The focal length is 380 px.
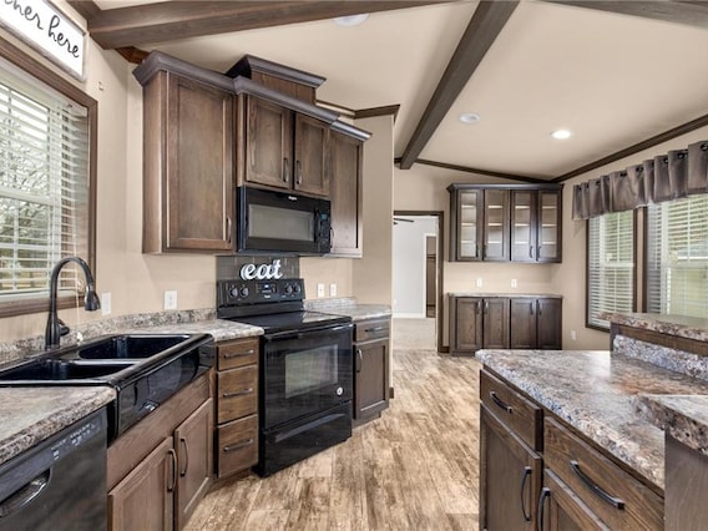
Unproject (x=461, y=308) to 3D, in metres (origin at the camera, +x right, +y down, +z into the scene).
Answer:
(1.52, 0.60, 5.36)

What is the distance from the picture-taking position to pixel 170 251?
85.3 inches

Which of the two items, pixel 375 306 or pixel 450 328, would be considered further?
pixel 450 328

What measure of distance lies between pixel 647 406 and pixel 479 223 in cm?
500

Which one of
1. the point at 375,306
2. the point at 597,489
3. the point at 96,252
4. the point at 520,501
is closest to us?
the point at 597,489

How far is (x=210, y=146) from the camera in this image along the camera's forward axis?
2.29 m

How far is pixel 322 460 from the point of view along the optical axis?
2512mm

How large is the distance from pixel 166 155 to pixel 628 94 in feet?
11.2

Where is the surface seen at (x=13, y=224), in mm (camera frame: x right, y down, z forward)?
(-1416, -169, 1564)

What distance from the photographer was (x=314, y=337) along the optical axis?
2457 millimetres

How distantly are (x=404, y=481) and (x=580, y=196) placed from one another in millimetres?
4353

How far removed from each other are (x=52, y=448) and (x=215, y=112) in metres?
1.96

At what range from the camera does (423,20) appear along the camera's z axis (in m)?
2.34

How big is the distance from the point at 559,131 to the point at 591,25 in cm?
178

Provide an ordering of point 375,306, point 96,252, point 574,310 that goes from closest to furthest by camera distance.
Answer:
1. point 96,252
2. point 375,306
3. point 574,310

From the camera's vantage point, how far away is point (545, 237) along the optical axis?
5418 millimetres

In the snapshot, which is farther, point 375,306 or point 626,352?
point 375,306

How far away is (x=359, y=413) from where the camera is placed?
9.57 feet

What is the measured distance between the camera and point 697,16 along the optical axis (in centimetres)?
198

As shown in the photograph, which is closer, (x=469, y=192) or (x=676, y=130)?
(x=676, y=130)

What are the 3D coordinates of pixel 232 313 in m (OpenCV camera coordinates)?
(-0.85, 0.34, 2.65)

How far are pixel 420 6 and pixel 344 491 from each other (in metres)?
2.75

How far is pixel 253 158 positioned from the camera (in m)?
2.42
